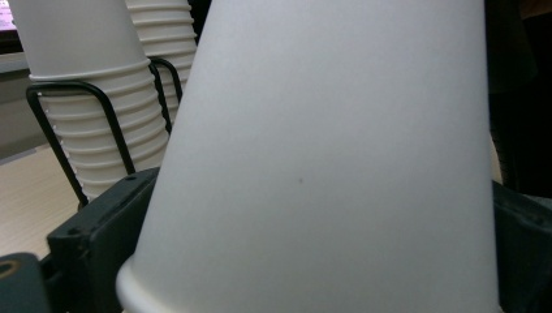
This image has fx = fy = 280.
Q1. Estimate how far point (76, 54) lies from point (160, 146) in the physical scene.
Options: 13.6 cm | 9.4 cm
A1. 9.4 cm

Q2. What is the Euclidean distance between point (72, 141) and point (436, 142)?
Options: 50.7 cm | 25.6 cm
A2. 25.6 cm

Q3. What distance separates point (527, 291) from the camera?
Options: 2.9 cm | 0.6 cm | 1.4 cm | 6.1 cm
A3. 6.1 cm

Q4. distance from camera to point (530, 247)?
Options: 6.0 cm | 3.4 cm
A4. 6.0 cm

